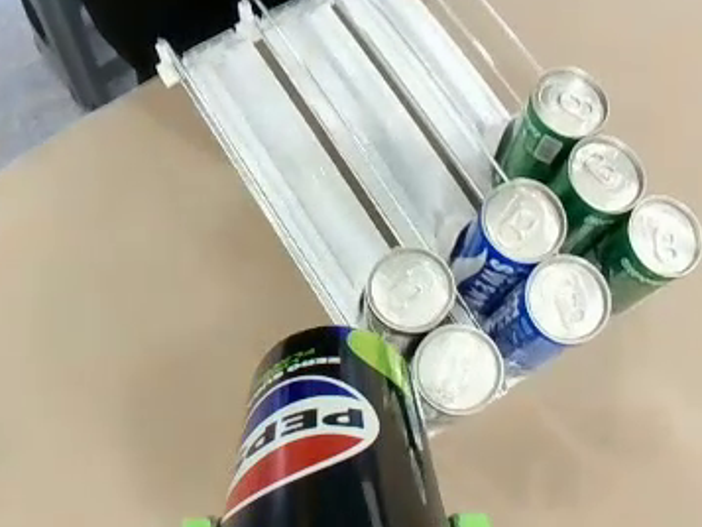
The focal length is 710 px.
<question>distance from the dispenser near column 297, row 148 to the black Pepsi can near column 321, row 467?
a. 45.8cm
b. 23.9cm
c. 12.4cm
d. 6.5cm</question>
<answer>a</answer>
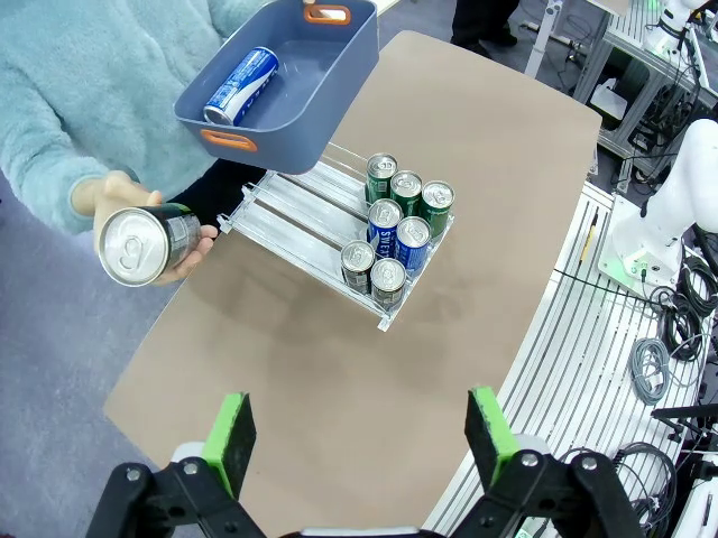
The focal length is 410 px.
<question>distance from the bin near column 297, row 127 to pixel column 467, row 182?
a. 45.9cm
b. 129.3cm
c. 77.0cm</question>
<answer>a</answer>
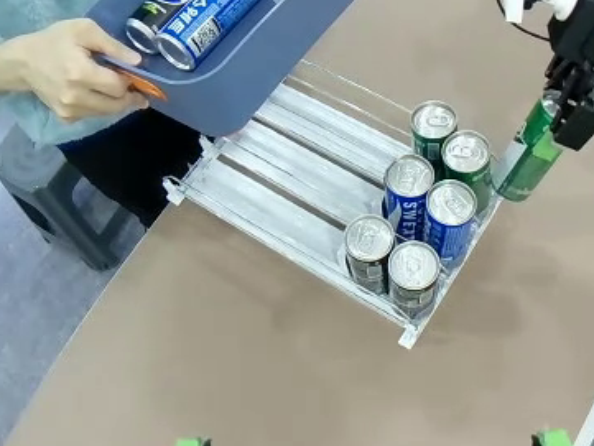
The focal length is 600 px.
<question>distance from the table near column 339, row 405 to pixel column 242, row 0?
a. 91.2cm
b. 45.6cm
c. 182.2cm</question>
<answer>b</answer>
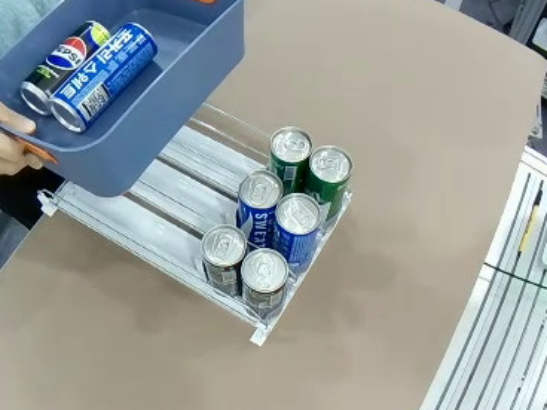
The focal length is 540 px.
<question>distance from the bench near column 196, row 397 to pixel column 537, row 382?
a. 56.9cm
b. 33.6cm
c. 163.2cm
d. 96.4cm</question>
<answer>a</answer>
